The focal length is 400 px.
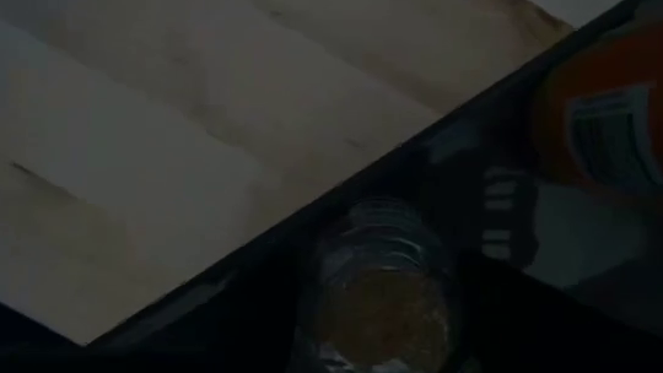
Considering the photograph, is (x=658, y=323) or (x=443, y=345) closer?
(x=443, y=345)

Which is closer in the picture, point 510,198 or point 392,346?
point 392,346

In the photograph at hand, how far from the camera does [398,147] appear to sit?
0.477 ft

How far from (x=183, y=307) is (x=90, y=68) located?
0.097 m

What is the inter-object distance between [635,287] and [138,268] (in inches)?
7.51

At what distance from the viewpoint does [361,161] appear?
14.7cm

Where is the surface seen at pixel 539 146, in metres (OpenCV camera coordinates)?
(0.067, -0.013, 0.127)

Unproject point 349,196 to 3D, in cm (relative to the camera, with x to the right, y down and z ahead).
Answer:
(0.7, 0.4, 15.0)

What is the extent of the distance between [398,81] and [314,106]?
0.031 meters

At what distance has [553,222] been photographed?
0.142m

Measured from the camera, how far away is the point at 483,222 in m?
0.147

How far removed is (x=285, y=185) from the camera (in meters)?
0.151

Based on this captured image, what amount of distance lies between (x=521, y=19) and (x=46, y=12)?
16.8 cm

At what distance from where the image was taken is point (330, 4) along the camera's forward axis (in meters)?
0.139

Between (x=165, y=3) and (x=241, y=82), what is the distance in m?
0.038

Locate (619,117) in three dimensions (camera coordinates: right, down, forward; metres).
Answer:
(0.062, -0.015, 0.084)

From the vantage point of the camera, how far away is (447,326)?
78 mm

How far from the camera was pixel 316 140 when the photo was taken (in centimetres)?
14.7

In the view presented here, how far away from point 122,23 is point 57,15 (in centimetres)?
2.4

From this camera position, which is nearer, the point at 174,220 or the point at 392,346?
the point at 392,346

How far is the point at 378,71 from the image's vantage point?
14.2 cm
